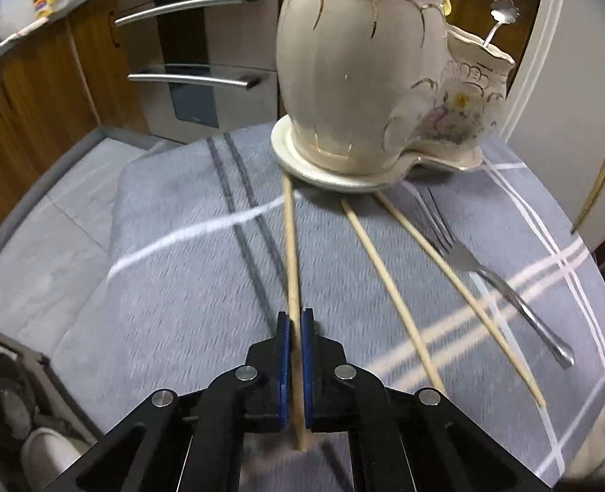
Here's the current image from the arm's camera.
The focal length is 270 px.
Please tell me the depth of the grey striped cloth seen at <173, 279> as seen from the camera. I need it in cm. That's 13.6 centimetres.
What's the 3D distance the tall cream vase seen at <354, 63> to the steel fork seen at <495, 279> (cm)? 15.7 centimetres
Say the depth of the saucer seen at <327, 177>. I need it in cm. Looks like 15.8 centimetres.
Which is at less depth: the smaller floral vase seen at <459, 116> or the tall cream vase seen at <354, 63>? the tall cream vase
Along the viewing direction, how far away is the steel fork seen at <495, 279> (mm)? The depth is 150 millimetres.
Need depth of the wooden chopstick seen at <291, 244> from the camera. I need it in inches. Roughly 6.1 inches from the viewpoint.
